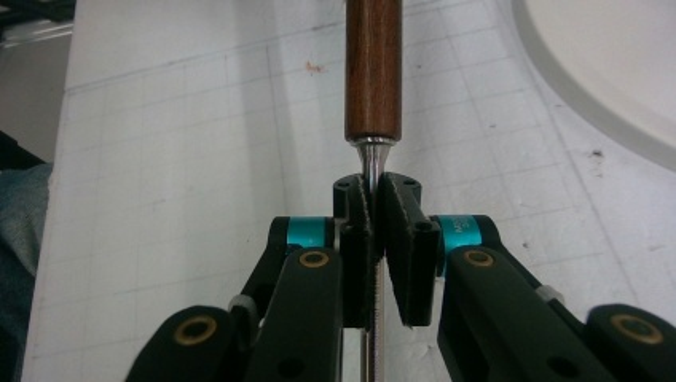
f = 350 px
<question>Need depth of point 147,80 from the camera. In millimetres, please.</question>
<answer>193 mm.</answer>
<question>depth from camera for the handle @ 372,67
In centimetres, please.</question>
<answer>9 cm.</answer>
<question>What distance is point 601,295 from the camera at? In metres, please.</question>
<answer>0.13 m.</answer>
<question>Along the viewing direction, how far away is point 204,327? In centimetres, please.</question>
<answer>5 cm.</answer>
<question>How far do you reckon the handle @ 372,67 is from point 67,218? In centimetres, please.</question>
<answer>17 cm.</answer>
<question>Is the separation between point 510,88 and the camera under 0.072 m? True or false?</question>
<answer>False.</answer>
